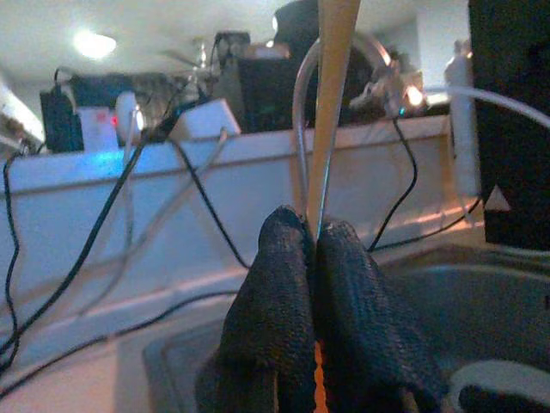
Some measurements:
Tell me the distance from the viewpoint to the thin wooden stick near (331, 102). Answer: 0.08 meters.
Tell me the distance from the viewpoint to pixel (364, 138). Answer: 0.58 meters.
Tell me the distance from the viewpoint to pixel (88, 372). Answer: 0.37 meters.
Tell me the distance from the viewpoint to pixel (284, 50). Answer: 0.64 meters.
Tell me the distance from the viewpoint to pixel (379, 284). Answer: 0.07 meters.
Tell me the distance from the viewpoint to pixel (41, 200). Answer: 0.40 meters.
